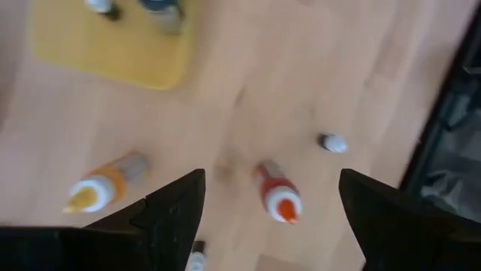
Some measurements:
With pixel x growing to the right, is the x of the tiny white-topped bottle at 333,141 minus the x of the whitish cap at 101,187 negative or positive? positive
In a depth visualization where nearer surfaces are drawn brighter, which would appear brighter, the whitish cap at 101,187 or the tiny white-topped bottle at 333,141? the whitish cap
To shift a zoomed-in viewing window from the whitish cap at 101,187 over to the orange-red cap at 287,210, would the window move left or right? right
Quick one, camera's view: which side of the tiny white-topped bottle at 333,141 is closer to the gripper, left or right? left
